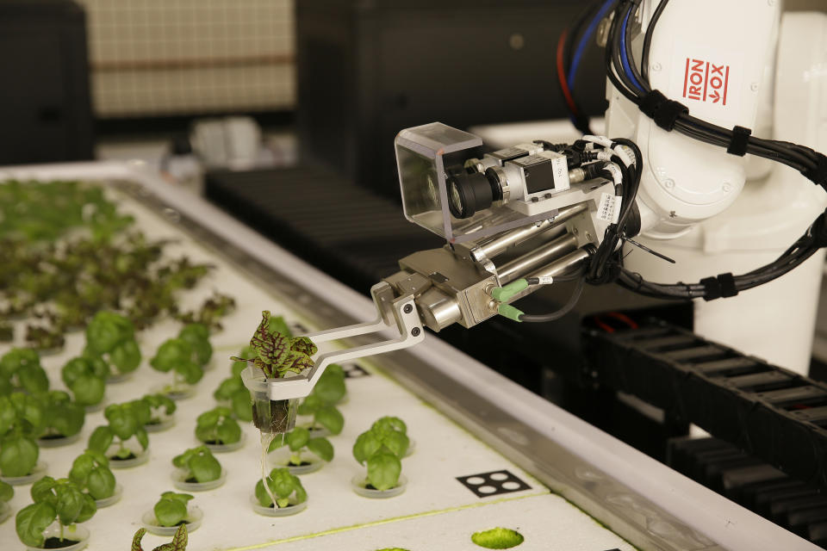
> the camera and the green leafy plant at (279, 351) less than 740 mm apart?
no
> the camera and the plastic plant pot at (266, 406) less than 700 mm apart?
no
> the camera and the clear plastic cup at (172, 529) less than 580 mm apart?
no
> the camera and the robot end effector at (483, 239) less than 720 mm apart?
no
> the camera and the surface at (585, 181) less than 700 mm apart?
no
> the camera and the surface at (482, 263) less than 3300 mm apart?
yes
